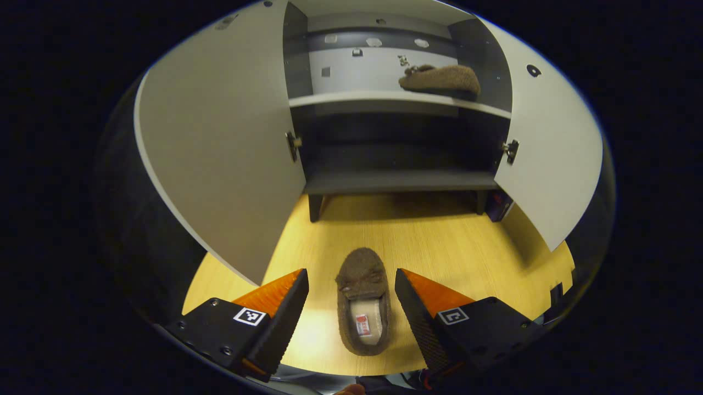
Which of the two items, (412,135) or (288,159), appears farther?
(412,135)

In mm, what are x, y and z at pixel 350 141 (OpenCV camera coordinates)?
(-5, -221, 571)

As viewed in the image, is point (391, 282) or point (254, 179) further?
point (391, 282)

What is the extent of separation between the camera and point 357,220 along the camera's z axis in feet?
1.47

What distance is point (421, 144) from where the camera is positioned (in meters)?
0.54

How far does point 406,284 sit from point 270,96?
0.31m

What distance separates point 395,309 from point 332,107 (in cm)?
61.5

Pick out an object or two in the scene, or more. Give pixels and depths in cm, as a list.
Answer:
- wooden floor [439,241]: 36.2 cm

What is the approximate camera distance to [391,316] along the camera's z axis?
233 millimetres

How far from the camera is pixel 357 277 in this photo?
0.839ft

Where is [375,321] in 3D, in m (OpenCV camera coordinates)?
(0.039, 0.221, 0.211)

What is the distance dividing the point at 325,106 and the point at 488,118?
488 millimetres

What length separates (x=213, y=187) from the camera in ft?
0.42

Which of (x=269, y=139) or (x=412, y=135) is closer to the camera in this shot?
(x=269, y=139)

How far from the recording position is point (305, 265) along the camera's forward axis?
340 mm

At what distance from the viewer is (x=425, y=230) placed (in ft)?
1.30

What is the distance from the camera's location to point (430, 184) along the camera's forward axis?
0.35 metres

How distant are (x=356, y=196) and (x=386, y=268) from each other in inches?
10.84
